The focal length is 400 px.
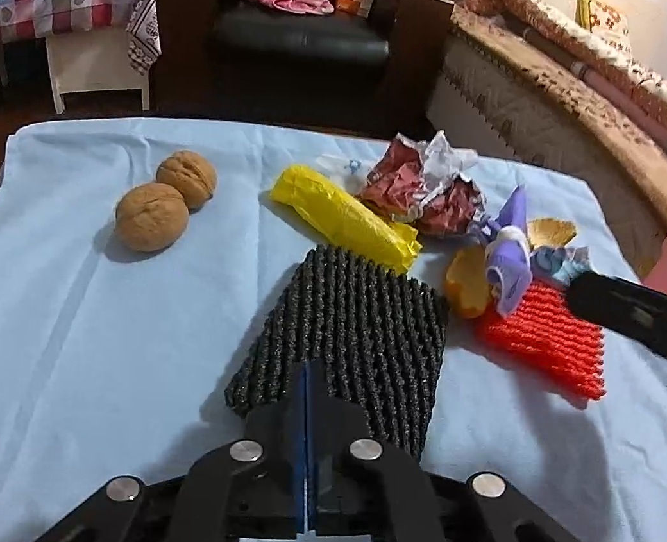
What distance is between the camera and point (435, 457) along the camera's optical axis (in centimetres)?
15.8

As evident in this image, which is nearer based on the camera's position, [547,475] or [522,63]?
[547,475]

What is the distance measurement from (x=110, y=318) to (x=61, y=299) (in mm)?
31

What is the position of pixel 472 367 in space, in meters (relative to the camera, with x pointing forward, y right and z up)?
(0.194, 0.073, -0.050)

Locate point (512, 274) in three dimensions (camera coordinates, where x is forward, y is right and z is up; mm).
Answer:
(174, 85, -2)

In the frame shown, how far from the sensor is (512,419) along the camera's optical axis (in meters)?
0.178

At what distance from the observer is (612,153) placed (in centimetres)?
58.1

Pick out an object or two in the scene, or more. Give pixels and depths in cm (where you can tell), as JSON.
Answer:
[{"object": "black foam net", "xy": [353, 322]}, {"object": "blue cloth", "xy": [44, 335], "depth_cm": 14.7}]

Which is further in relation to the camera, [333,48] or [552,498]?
[333,48]

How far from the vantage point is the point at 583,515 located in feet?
0.472

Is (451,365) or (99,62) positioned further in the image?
(99,62)

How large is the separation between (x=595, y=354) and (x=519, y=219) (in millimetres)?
98

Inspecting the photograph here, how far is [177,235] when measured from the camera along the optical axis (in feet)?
0.643

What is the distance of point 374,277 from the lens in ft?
0.639

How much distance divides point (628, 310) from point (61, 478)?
226 mm

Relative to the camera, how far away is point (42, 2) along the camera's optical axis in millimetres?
756

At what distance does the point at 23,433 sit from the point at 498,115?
1106mm

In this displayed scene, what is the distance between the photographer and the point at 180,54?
1022 millimetres
